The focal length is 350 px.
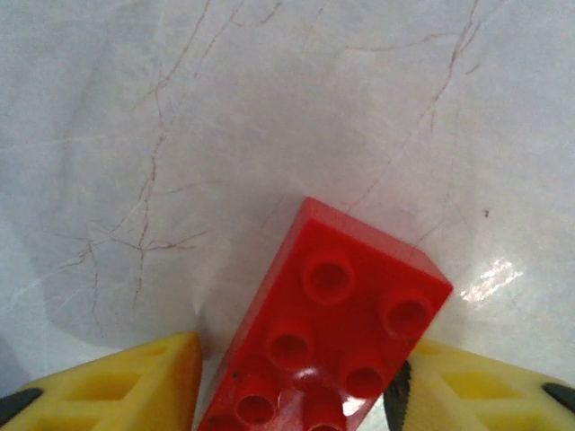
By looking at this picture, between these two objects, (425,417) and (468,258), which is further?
(468,258)

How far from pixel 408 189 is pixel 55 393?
0.081 m

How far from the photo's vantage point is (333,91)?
0.076 m

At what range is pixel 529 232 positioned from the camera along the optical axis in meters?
0.083

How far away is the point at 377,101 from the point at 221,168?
3.8 cm

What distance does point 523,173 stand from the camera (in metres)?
0.079

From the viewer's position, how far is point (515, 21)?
70mm

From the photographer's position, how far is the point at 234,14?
0.236 ft

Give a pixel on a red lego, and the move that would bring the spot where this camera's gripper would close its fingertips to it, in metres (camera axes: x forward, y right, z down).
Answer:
(341, 332), offset (-0.021, 0.010, -0.012)

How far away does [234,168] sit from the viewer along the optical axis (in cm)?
8.1

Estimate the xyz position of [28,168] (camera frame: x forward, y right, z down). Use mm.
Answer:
(83, -60, -11)

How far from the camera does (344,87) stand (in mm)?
75

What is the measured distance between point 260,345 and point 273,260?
21 millimetres

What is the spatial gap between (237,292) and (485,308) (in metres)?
0.063

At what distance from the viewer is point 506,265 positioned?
0.280 ft

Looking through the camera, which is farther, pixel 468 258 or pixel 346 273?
pixel 468 258

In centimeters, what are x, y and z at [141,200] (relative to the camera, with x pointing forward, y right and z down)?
(8.4, -3.4, -0.4)
